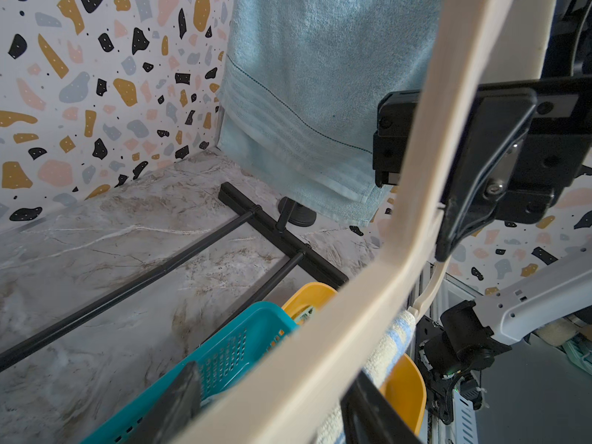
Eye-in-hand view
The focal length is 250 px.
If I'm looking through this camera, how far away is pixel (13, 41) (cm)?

30.5 cm

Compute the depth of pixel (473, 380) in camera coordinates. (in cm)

52.3 cm

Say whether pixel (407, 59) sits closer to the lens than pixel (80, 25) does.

Yes

